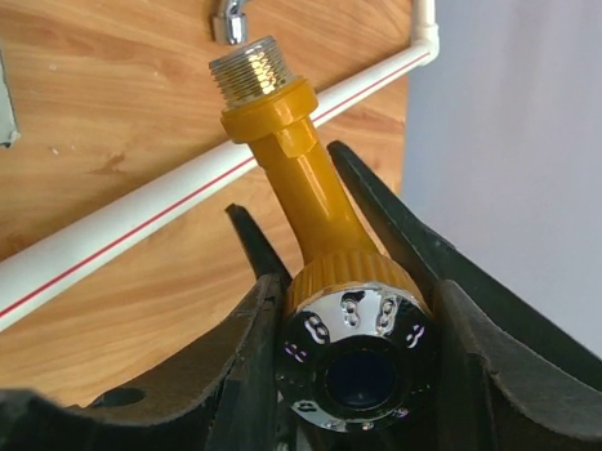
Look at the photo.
When pixel (x=320, y=14) and pixel (x=291, y=164) are compared by camera distance, the farther is pixel (x=320, y=14).
Looking through the camera, pixel (x=374, y=4) is about 615 millimetres away.
From the viewpoint of this photo, pixel (x=424, y=385) is 128 millimetres away.
Depth-wise, of pixel (x=81, y=391) and pixel (x=521, y=191), the nearer is pixel (x=81, y=391).
From the lens, pixel (x=441, y=291) is about 125 millimetres away.
distance from pixel (x=521, y=191) to pixel (x=320, y=14) is roughly 398 millimetres
